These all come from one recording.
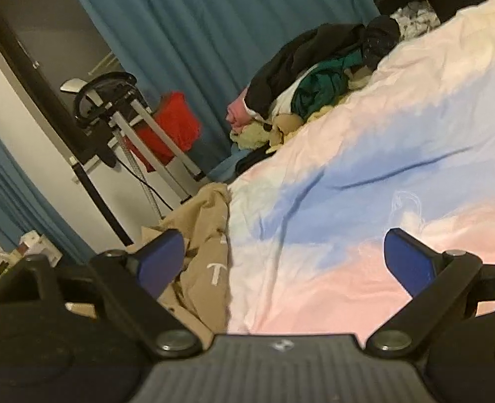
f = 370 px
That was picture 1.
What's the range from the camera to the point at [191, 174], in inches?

Roughly 56.9 inches.

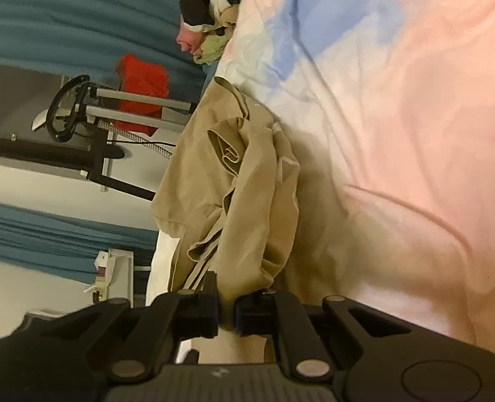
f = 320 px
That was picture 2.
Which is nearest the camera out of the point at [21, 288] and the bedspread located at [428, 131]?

The bedspread located at [428, 131].

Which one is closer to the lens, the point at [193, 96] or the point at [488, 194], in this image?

The point at [488, 194].

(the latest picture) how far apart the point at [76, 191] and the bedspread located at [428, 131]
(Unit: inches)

Roughly 76.7 inches.

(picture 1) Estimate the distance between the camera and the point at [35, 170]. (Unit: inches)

Roughly 74.3 inches.

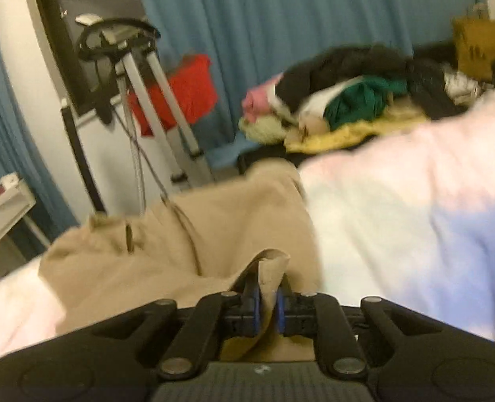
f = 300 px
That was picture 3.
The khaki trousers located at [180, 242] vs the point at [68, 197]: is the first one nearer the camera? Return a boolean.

True

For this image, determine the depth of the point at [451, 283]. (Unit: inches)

Roughly 6.2 inches.

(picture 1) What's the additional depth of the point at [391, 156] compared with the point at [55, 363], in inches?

Roughly 15.6 inches.

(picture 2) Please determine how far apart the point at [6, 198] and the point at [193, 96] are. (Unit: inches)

Roughly 55.1 inches.

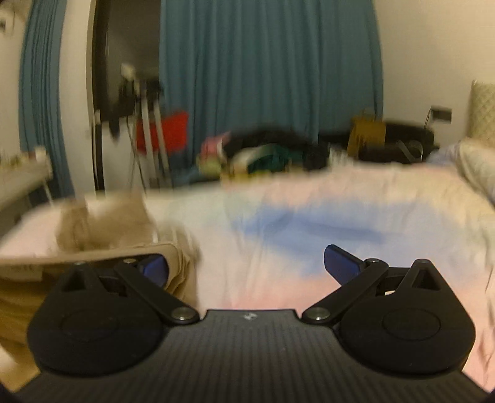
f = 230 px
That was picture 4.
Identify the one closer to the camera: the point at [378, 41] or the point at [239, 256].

The point at [239, 256].

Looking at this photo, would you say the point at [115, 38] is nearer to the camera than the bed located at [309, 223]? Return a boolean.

False

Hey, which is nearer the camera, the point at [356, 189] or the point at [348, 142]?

The point at [356, 189].

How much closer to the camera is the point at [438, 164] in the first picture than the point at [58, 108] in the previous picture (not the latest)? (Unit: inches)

37.2 inches.

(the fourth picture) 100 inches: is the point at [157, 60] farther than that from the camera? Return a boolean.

False

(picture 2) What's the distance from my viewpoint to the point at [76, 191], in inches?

Roughly 68.2 inches.

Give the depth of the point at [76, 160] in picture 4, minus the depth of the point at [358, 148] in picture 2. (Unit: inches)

49.1 inches.

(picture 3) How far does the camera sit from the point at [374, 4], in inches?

Roughly 42.0 inches.

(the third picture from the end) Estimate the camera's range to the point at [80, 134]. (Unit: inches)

Roughly 65.1 inches.

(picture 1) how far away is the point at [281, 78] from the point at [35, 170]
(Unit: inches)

Roughly 60.4 inches.

